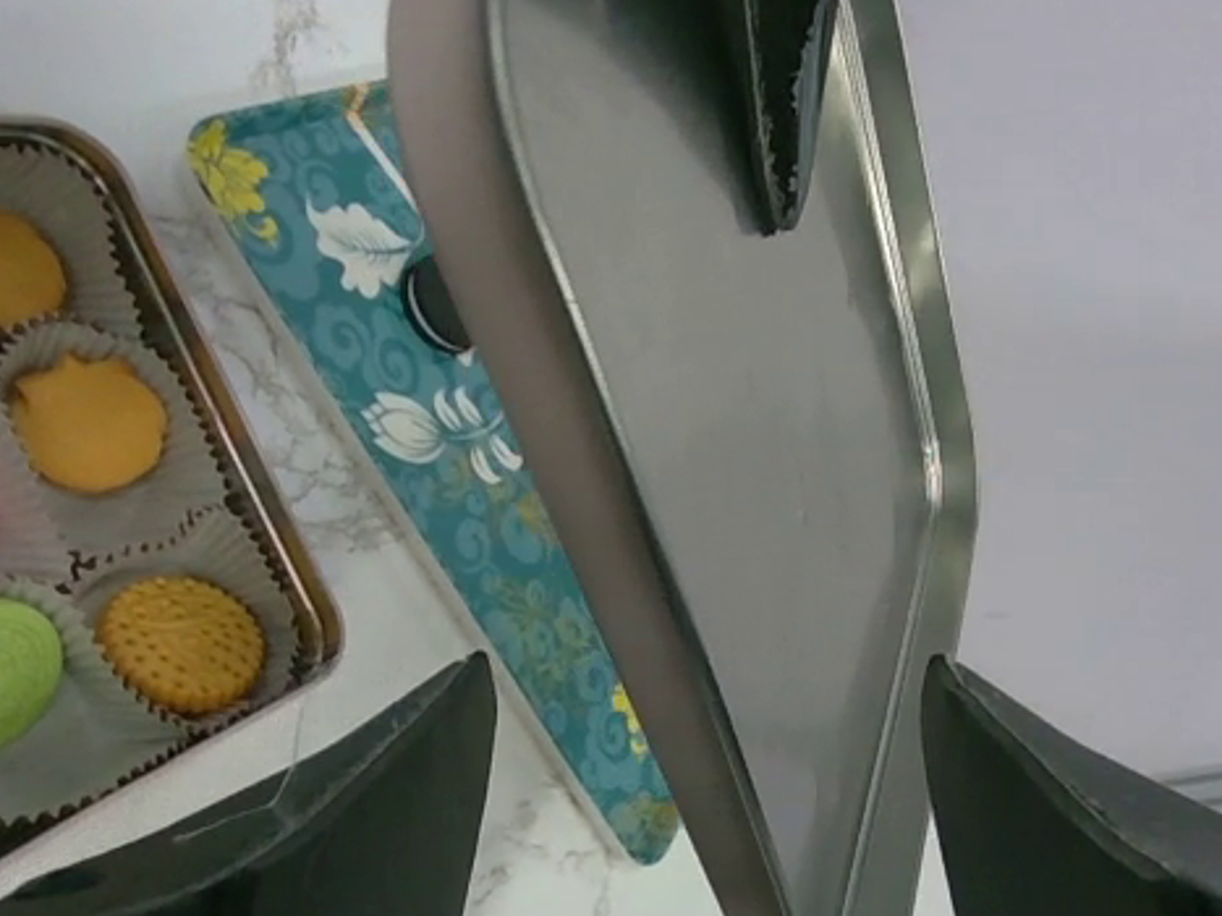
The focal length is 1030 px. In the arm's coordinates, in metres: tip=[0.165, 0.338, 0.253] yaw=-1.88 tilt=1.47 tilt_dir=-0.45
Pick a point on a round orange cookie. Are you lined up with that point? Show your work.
Round orange cookie: pixel (181, 637)
Going straight down, the gripper lands at: (701, 679)
Error right in the picture ≈ 0.028 m, after correcting for the viewing angle (in raw pixels, the point is left of the landing spot)
Error up in the picture ≈ 0.076 m
Picture right, in the arm's axes = (cos(yaw), sin(yaw)) = (cos(-1.88), sin(-1.88)) = (-0.304, -0.953)
Picture up, in the arm's axes = (-sin(yaw), cos(yaw)) = (0.953, -0.304)
Move = error right × picture right + error up × picture up = 0.028 × (-0.304, -0.953) + 0.076 × (0.953, -0.304) = (0.064, -0.050) m
Target = tip + move = (0.165, 0.338) + (0.064, -0.050) = (0.229, 0.288) m
Length of the move = √(0.064² + (-0.050)²) = 0.081 m
Lined up (within 0.02 m)? 0.081 ≥ 0.02, so no
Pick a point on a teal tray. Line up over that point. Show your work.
Teal tray: pixel (304, 181)
Going straight down, the gripper lands at: (701, 679)
Error right in the picture ≈ 0.032 m, after correcting for the viewing angle (in raw pixels, the point is left of the landing spot)
Error up in the picture ≈ 0.296 m
Picture right, in the arm's axes = (cos(yaw), sin(yaw)) = (cos(-1.88), sin(-1.88)) = (-0.304, -0.953)
Picture up, in the arm's axes = (-sin(yaw), cos(yaw)) = (0.953, -0.304)
Move = error right × picture right + error up × picture up = 0.032 × (-0.304, -0.953) + 0.296 × (0.953, -0.304) = (0.272, -0.120) m
Target = tip + move = (0.165, 0.338) + (0.272, -0.120) = (0.437, 0.218) m
Length of the move = √(0.272² + (-0.120)²) = 0.297 m
Lined up before the move (within 0.02 m)? 0.297 ≥ 0.02, so no
